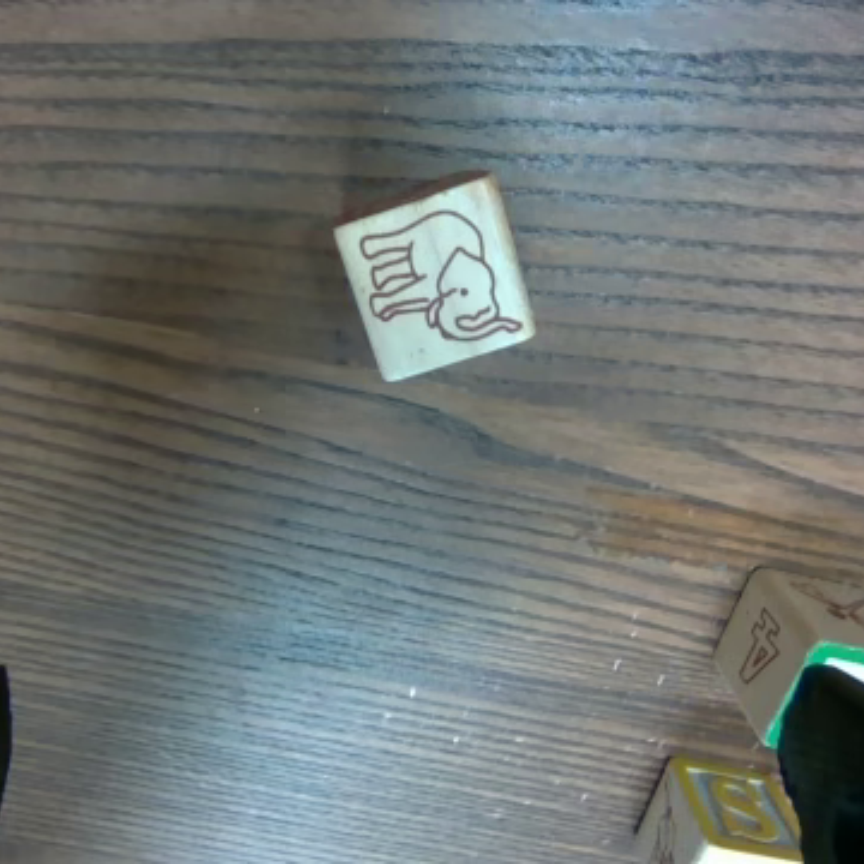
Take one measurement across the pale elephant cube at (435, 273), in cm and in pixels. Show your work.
Physical size ≈ 2.9 cm
Edge pixels: (355, 298), (514, 250)
Size in pixels = √((514 - 355)² + (298 - 250)²) = 166 px
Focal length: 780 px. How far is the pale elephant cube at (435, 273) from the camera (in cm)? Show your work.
Distance = focal length · physical size / size in pixels = 780 · 2.9 / 166 = 13.6 cm
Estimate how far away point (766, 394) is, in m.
0.176
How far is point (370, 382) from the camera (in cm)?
17.8
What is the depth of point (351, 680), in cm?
20.6
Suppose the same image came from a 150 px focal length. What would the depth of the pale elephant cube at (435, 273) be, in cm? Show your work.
Distance = focal length · physical size / size in pixels = 150 · 2.9 / 166 = 2.6 cm
